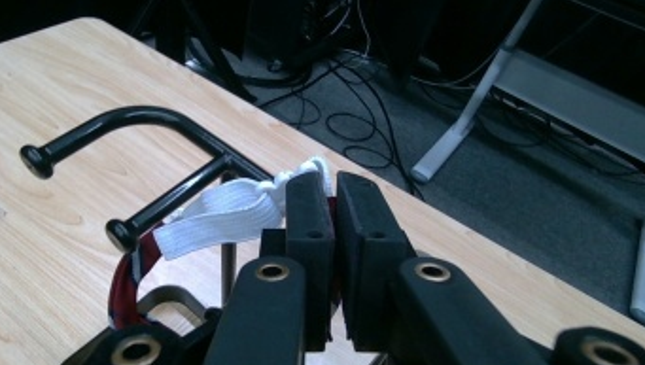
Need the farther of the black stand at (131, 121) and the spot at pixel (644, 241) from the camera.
spot at pixel (644, 241)

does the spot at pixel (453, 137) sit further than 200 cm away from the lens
No.

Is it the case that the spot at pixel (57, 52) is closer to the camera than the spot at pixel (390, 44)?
Yes.

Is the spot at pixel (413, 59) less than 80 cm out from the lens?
No.

